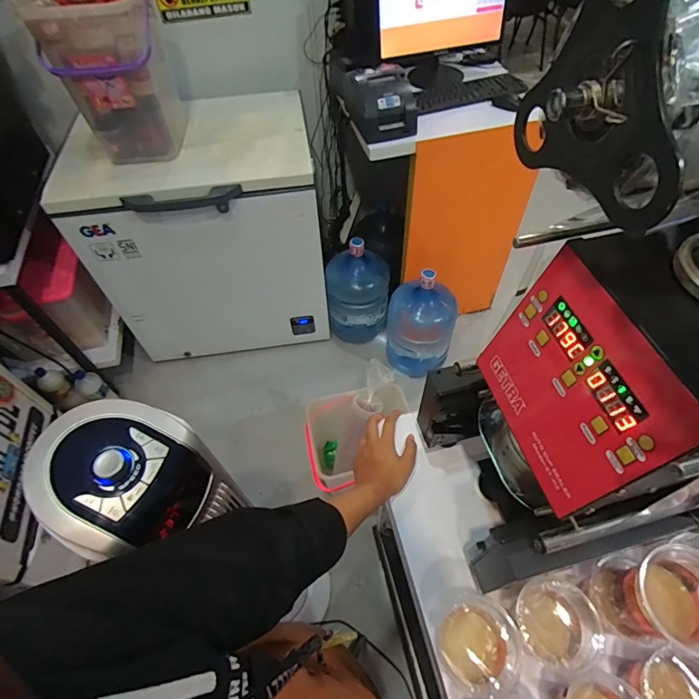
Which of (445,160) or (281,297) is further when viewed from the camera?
(281,297)

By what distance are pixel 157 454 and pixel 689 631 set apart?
0.584 meters

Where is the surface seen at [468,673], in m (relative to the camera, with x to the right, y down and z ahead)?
(0.126, 0.345, 0.451)

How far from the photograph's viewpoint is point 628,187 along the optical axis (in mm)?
273

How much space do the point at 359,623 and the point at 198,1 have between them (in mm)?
2146

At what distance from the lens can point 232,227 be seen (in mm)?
1411

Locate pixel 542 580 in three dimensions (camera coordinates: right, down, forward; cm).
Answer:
(22.5, 26.9, 49.4)

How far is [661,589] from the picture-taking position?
0.445m

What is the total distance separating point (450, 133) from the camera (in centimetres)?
129.2

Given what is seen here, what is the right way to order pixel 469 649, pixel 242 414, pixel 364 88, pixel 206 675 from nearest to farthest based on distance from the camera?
pixel 206 675 < pixel 469 649 < pixel 364 88 < pixel 242 414

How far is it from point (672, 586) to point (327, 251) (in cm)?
194.1

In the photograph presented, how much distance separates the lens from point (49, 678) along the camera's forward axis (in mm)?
184

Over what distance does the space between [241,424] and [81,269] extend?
2.708 feet

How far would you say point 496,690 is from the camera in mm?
440

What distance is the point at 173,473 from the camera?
1.661 feet

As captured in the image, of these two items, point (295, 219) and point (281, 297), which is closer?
point (295, 219)

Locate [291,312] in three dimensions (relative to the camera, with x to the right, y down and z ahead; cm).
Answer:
(-24.0, -15.2, 176.4)

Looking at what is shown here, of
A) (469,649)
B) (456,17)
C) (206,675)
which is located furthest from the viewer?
(456,17)

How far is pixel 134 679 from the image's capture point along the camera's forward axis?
21.0 cm

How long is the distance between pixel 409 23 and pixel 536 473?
4.972 feet

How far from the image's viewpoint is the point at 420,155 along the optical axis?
1.320 m

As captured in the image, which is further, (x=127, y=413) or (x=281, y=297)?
(x=281, y=297)

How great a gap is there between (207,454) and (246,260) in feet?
3.685
